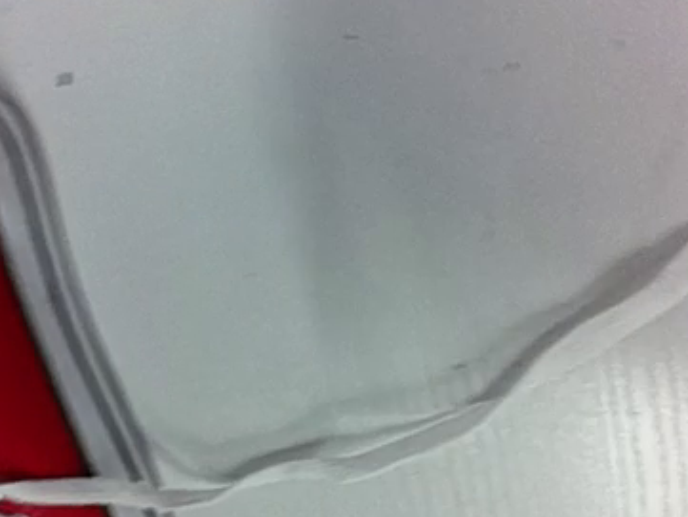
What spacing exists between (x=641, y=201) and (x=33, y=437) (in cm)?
18.9

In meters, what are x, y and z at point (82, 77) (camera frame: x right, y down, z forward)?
(-0.085, -0.059, 0.197)

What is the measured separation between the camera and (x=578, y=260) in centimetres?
15.4

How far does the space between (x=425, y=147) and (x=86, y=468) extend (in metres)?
0.15

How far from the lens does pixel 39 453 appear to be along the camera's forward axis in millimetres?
189

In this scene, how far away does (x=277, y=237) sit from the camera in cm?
18.3

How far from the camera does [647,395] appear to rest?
0.15 m

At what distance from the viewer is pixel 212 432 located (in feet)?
0.68

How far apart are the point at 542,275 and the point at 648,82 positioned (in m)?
0.05

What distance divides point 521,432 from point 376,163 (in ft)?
0.27

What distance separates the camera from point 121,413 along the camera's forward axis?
0.22 metres

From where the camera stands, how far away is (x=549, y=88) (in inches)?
5.82

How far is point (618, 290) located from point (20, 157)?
0.19 metres

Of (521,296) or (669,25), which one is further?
(521,296)

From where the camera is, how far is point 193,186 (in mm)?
190

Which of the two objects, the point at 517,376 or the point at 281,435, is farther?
the point at 281,435

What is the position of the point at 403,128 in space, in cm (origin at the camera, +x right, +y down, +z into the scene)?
(1.5, -3.3, 16.3)

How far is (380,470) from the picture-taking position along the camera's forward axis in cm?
18.8

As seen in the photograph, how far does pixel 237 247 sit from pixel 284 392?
0.05m

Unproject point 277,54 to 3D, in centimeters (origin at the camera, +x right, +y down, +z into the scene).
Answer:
(-1.8, -5.5, 17.2)

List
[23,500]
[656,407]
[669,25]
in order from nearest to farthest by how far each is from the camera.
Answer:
[669,25] → [656,407] → [23,500]

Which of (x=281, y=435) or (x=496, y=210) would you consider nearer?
(x=496, y=210)

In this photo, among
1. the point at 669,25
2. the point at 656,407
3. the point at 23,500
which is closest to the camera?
the point at 669,25
